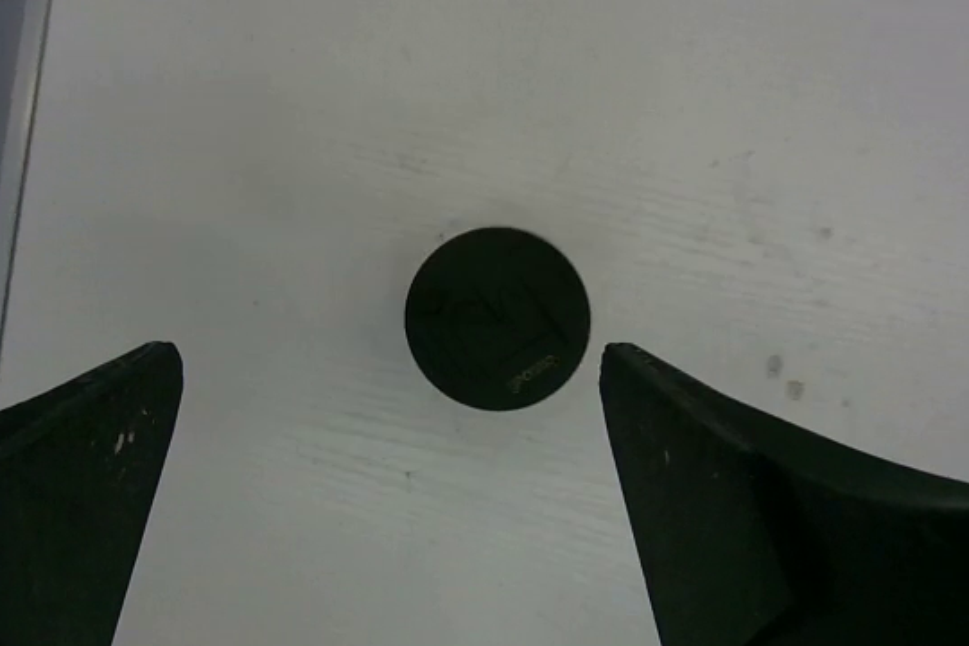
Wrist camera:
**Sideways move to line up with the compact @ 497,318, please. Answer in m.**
right 0.031 m

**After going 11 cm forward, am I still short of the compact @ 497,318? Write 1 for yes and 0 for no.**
0

